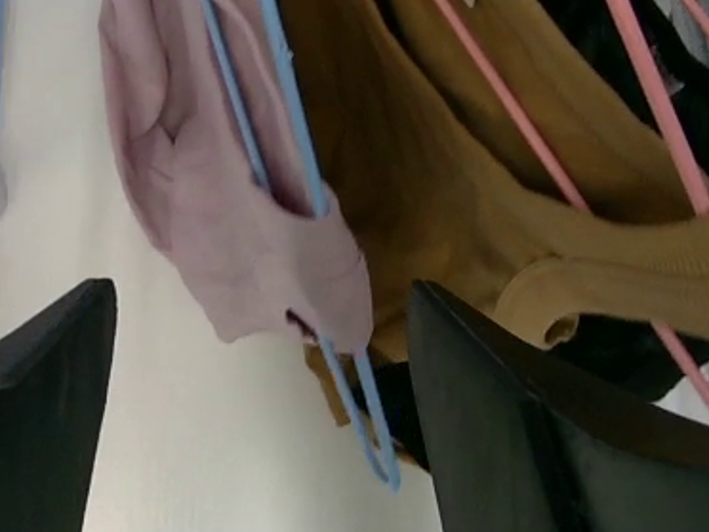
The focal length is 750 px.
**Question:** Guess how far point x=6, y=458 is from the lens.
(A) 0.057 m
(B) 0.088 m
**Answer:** B

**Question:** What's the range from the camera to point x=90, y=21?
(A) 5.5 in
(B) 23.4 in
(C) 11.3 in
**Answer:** B

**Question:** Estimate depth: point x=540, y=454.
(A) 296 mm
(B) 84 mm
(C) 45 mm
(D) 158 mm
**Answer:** B

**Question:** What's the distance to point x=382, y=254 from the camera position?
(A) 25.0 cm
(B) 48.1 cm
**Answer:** B

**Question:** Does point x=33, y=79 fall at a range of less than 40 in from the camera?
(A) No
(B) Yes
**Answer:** B

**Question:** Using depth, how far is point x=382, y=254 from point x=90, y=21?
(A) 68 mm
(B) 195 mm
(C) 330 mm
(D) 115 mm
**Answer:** C

